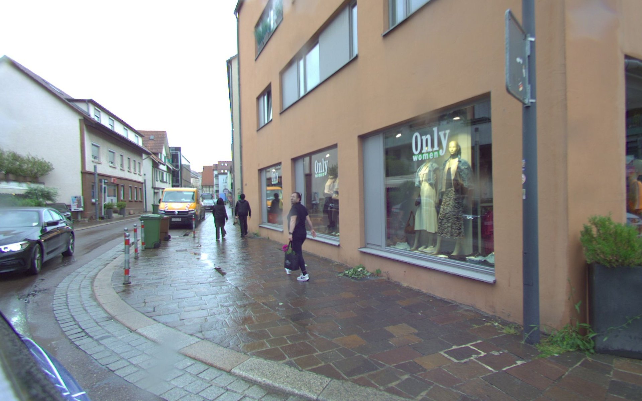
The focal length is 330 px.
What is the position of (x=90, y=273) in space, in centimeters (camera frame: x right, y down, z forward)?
(-489, 156, 722)

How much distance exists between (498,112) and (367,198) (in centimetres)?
314

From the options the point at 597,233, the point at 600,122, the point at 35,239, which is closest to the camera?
the point at 597,233

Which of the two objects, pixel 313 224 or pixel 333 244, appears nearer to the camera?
pixel 313 224

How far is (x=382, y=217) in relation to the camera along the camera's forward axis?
620 centimetres

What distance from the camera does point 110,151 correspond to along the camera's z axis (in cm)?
2889

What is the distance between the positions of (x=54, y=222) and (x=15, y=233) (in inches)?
56.9

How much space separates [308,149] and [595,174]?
6414 millimetres

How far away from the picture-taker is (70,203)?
77.5 ft

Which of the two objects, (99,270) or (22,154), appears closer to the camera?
(99,270)

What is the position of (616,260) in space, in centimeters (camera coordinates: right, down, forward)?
(264, 52, 294)

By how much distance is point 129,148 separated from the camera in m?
34.2

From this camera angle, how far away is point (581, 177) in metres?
3.22

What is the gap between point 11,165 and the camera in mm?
20208

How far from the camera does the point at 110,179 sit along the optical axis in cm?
2866

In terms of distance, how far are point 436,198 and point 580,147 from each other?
2543mm

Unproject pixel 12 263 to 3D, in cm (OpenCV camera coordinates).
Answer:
(-624, 129, 686)

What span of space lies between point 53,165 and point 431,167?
27.1 m

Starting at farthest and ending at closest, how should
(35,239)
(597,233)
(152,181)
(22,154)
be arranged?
(152,181)
(22,154)
(35,239)
(597,233)

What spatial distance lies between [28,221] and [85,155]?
16734mm

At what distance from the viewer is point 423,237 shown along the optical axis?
6.43 metres

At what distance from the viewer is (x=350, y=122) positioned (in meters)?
6.92

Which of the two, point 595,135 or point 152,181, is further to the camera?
point 152,181
